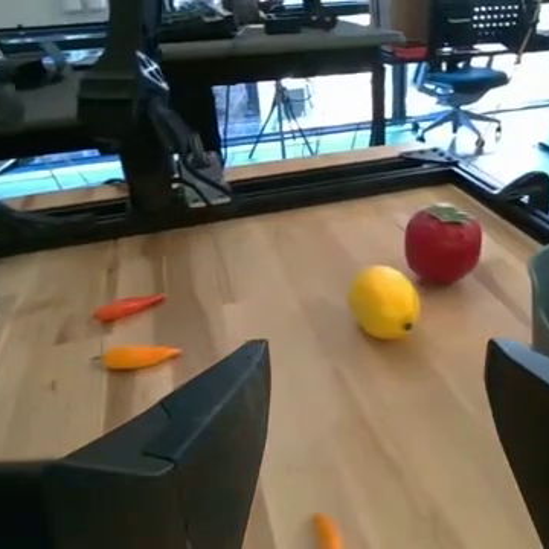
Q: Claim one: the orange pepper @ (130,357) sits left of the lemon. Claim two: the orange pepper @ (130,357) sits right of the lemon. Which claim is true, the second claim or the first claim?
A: The first claim
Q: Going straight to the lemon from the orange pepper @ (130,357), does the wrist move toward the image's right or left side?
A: Right
